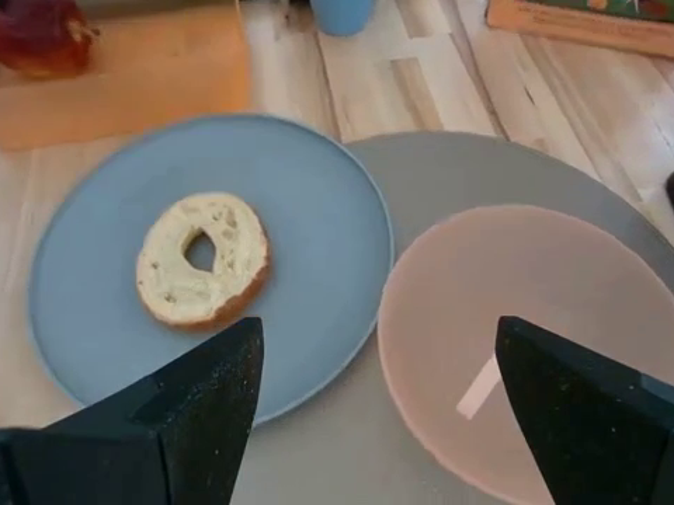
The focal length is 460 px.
[request] With y measured upward from the image's bottom edge, which of the pale strip or the apple comes first when sorting by y ascending?
[reply] the pale strip
[request] From the camera's view, to sweep the apple away from the gripper, do you sweep to the right?
[reply] no
[request] If the photo is revealed on screen with a downward wipe, which of the apple or the pale strip shows up first?
[reply] the apple
[request] If a hook dragged the apple horizontally until it lined up with the picture's centre, would it move right or left?
[reply] right
[request] After the wrist spins the camera 360 degrees about its viewing axis, where does the pale strip appear, right or left?
[reply] right
